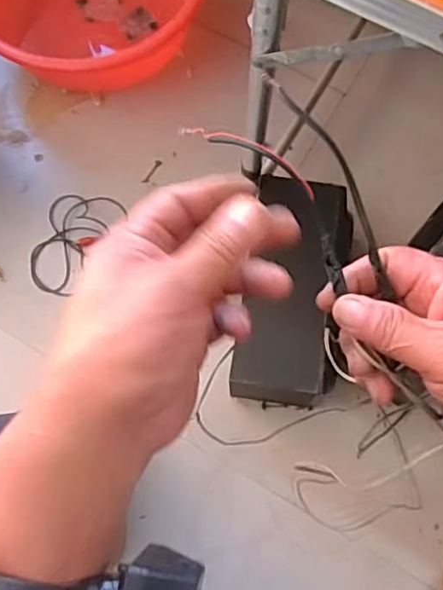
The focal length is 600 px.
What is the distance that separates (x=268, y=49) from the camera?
52.0cm

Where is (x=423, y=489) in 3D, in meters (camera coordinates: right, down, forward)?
(0.260, 0.251, 0.761)

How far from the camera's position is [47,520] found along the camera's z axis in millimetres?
234

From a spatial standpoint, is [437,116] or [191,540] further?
[437,116]

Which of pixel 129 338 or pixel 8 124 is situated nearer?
pixel 129 338

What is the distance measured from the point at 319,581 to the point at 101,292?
2.070ft

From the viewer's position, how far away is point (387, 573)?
2.440 ft

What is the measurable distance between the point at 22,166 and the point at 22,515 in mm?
755

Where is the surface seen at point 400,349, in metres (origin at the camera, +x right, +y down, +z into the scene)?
(0.087, 0.027, 0.285)

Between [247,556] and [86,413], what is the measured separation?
593mm

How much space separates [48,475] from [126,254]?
0.316ft

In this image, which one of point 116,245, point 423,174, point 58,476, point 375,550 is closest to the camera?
point 58,476

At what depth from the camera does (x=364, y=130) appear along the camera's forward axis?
93.7 cm

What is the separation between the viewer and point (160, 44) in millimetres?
884

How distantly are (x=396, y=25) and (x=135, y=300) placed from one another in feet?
0.94

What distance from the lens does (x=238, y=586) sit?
2.443 feet

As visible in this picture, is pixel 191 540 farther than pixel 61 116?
No

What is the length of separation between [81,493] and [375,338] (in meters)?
0.15

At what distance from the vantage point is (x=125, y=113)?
0.95 metres

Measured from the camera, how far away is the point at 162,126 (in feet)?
3.09

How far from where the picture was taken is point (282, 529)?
0.76m

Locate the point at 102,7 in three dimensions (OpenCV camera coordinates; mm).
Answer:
(-197, -480, 994)

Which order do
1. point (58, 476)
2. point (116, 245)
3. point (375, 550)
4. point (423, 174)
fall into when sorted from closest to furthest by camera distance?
point (58, 476) → point (116, 245) → point (375, 550) → point (423, 174)
